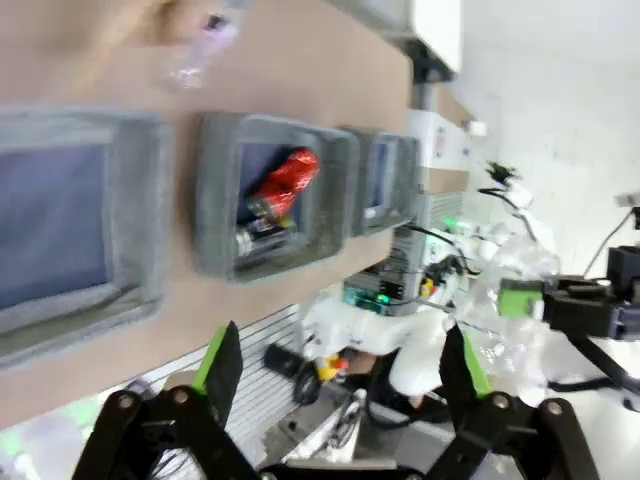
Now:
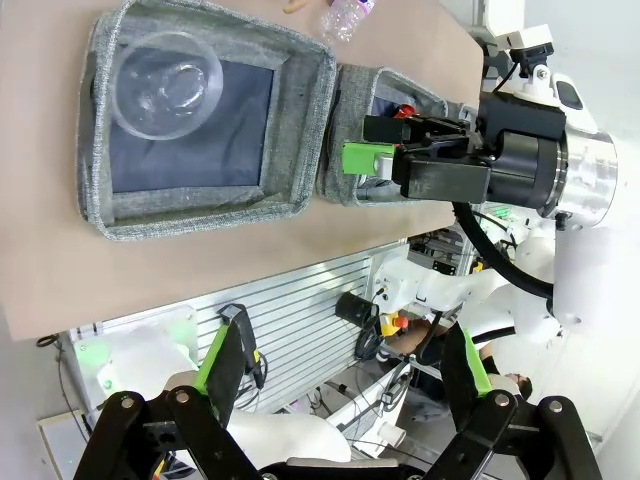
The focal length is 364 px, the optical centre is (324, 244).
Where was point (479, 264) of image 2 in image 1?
[428, 281]
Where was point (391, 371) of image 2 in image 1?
[338, 410]
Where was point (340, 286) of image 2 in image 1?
[266, 338]
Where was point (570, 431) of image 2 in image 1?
on the gripper
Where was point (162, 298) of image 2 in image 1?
[36, 411]
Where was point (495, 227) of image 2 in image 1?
[440, 242]
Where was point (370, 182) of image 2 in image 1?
[260, 249]
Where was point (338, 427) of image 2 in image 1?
hidden
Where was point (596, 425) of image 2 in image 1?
hidden
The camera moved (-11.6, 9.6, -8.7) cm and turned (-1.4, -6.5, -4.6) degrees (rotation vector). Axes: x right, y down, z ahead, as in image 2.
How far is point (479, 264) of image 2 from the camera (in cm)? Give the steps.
In image 1: (428, 281)
Lens distortion: too large to triangulate
Depth ≈ 207.0 cm
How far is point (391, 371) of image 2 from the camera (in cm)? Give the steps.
In image 1: (338, 410)
Lens distortion: too large to triangulate
Depth ≈ 125.1 cm
